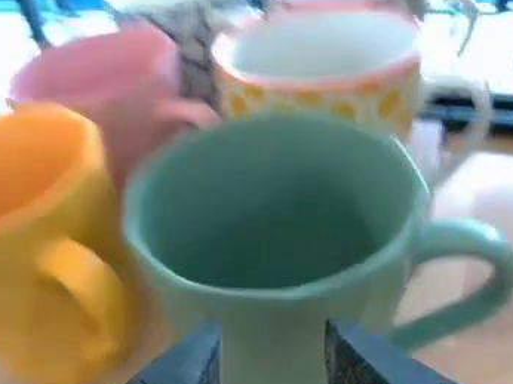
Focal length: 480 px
Would cropping away the left half of the photo leave the pink mug at pixel 106,68 in it?
no
If this image were mirrored top-to-bottom, would the green mug at pixel 267,232 then be to the left or right of the pink mug at pixel 106,68?
right
